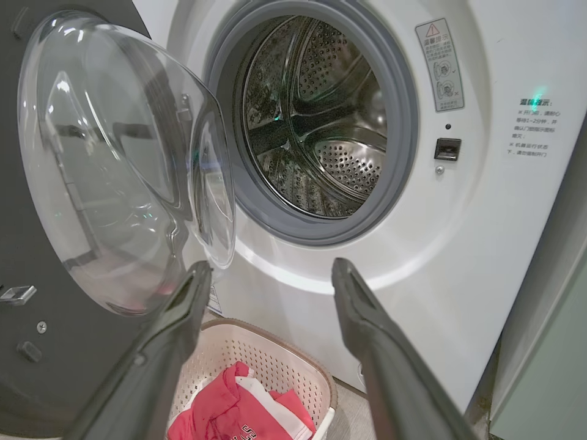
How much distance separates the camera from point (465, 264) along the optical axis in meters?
0.350

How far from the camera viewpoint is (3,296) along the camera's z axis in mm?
160

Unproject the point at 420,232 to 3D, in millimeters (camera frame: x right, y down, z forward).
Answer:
(154, 16, 379)

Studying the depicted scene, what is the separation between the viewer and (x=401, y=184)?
36.7 cm

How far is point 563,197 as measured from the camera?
0.294 meters

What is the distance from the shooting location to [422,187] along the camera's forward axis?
1.167ft

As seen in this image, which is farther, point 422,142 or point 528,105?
point 422,142

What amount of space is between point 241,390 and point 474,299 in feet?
1.234

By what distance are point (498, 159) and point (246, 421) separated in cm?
48.4

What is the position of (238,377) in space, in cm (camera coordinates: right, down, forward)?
(-9.5, 27.6, 51.1)

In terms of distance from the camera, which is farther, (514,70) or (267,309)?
(267,309)

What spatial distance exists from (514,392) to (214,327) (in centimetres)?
46.6

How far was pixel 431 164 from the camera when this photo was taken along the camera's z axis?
339 mm

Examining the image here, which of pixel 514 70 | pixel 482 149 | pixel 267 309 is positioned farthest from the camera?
pixel 267 309

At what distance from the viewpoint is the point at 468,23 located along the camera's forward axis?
261 mm

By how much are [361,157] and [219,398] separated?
22.69 inches

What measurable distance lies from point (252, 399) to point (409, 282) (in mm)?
316

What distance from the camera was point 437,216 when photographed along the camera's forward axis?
1.174 ft

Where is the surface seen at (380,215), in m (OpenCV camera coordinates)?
(0.112, -0.005, 0.404)

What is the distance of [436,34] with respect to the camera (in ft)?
0.932

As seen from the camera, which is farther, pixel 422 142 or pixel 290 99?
pixel 290 99

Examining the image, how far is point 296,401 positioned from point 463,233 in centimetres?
40.5

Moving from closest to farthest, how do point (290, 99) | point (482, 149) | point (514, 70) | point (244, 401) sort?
point (514, 70) < point (482, 149) < point (244, 401) < point (290, 99)
